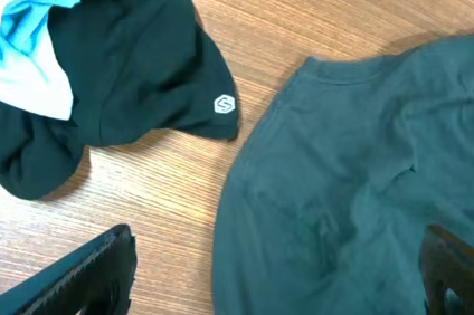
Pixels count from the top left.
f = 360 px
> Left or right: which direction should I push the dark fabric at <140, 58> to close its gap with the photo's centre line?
right
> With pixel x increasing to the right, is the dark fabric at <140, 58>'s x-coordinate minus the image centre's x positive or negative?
negative
